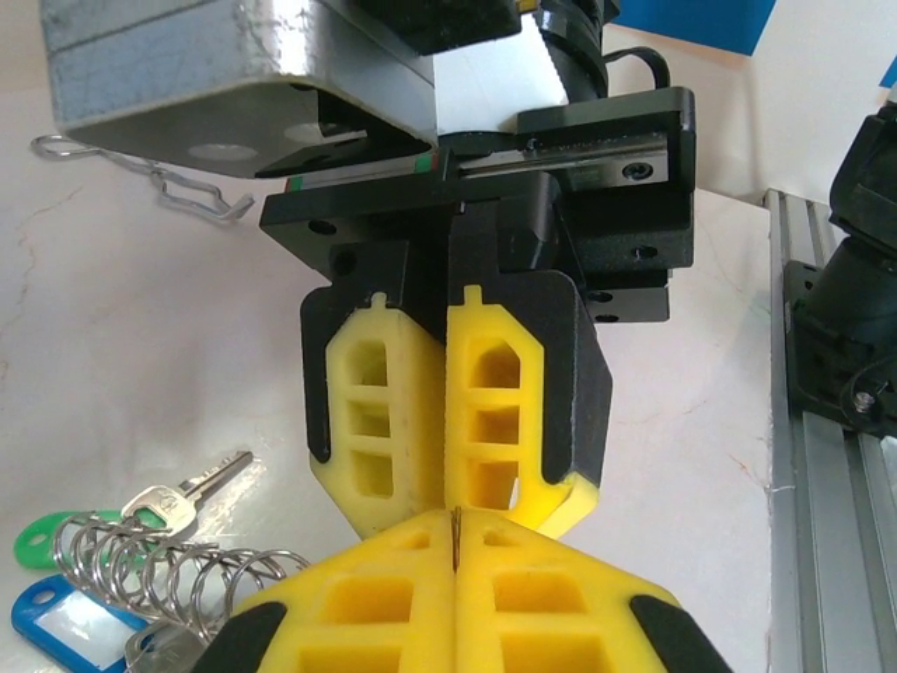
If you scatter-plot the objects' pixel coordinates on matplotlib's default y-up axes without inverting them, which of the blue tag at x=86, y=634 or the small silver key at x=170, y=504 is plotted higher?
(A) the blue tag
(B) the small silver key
(A)
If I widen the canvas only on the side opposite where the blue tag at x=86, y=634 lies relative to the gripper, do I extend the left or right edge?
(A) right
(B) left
(A)
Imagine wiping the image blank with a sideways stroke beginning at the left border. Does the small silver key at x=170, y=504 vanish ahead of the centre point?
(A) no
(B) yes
(B)
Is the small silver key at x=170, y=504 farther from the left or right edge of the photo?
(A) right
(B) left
(A)
